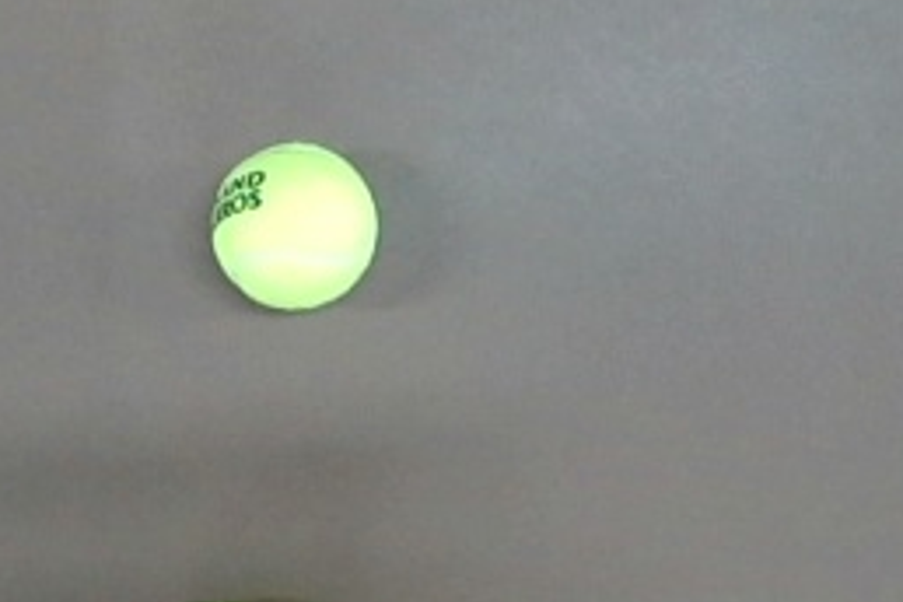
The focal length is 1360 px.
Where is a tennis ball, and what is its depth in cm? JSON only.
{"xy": [295, 215], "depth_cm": 53.0}
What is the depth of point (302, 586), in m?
0.597
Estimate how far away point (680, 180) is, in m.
0.588
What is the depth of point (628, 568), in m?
0.593
